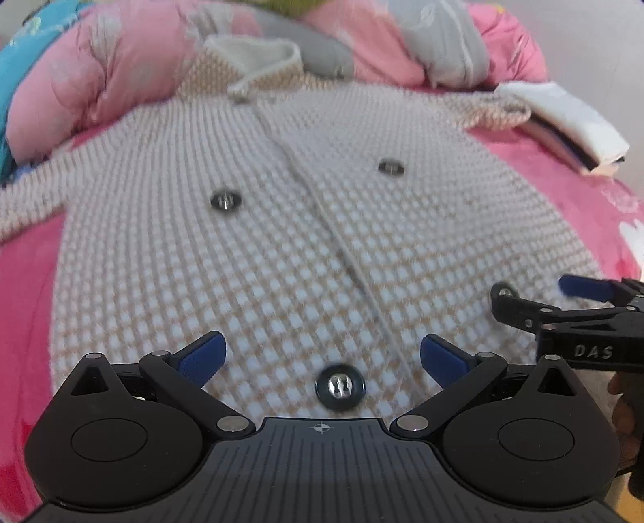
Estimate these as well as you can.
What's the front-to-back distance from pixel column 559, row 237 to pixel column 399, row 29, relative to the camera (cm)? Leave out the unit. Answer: 18.0
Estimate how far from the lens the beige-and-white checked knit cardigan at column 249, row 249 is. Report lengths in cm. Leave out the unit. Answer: 21.6
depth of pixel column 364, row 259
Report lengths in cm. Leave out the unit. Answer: 20.5
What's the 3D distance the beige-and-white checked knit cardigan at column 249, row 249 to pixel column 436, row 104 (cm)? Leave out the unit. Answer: 42.7
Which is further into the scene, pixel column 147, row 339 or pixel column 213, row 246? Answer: pixel column 213, row 246
